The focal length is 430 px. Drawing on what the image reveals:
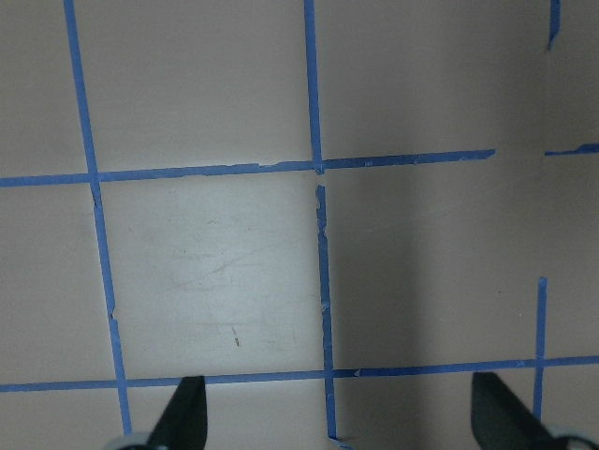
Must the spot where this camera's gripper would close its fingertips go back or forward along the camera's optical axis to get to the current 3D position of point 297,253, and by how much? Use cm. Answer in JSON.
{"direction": "forward", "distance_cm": 31.8}

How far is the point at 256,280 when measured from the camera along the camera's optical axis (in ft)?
1.59

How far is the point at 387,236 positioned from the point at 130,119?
0.30 meters

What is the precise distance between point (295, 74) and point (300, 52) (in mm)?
23

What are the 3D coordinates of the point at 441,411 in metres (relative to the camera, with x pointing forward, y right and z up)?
(0.510, 0.164, -0.216)

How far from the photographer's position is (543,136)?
453 millimetres

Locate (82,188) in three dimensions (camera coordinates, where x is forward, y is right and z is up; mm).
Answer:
(468, -236, 41)

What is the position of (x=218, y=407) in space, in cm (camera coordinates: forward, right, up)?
(51.2, -9.9, -21.3)

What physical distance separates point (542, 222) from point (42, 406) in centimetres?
61.0

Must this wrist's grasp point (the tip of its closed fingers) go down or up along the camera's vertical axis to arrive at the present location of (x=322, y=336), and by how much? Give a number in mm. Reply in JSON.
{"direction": "down", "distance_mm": 67}

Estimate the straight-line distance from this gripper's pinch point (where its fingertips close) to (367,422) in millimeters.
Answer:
399

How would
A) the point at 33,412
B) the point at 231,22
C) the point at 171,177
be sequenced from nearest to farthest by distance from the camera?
the point at 231,22
the point at 171,177
the point at 33,412

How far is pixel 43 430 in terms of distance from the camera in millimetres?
519

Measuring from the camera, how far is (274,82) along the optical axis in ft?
1.46

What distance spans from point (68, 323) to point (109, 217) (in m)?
0.14

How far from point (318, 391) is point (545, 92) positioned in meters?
0.41

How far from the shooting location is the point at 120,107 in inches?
17.80

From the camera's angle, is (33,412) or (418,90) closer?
(418,90)

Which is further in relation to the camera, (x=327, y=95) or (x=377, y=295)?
(x=377, y=295)

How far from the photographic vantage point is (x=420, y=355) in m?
0.50

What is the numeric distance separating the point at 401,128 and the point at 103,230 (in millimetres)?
339

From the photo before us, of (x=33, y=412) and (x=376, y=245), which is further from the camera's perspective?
(x=33, y=412)

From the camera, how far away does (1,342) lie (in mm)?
500

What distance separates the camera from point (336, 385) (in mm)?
505

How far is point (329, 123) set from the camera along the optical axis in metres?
0.45

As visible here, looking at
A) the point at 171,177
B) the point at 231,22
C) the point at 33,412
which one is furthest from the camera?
the point at 33,412

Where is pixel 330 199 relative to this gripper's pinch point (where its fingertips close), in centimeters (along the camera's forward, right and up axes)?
(30.7, 1.9, 8.7)
